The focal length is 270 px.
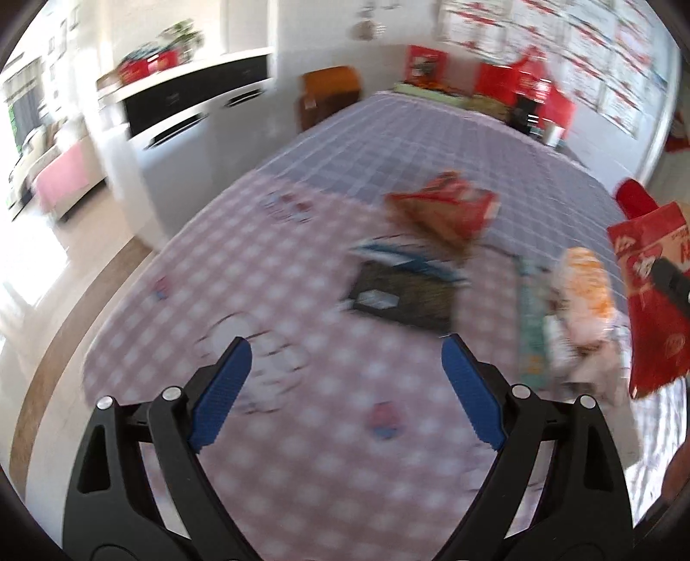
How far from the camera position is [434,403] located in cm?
16.0

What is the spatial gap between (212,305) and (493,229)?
317mm

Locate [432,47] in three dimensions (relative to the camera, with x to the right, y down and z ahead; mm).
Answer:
(376, -959, 827)

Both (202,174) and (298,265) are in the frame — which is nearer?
(298,265)

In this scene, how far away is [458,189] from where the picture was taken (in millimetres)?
313

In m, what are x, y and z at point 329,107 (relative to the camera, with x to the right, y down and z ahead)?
(-0.053, -0.476, 0.696)

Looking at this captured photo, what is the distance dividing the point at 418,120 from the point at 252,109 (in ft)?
3.21

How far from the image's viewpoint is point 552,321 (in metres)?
0.19

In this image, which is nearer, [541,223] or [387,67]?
[541,223]

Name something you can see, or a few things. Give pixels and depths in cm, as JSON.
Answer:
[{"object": "black wrapper", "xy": [402, 298], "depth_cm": 21.2}, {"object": "red folded carton", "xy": [443, 211], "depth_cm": 22.8}, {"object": "pink checked tablecloth", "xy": [301, 453], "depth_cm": 13.4}]

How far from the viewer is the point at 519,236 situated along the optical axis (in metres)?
0.29

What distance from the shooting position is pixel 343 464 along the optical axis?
13.1cm

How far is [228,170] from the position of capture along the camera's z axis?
117.2 centimetres

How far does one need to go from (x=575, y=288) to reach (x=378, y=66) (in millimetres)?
1245

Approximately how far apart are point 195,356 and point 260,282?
84mm

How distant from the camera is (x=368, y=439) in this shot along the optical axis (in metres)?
0.14

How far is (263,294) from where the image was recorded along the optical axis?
211 mm

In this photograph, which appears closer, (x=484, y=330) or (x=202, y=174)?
(x=484, y=330)
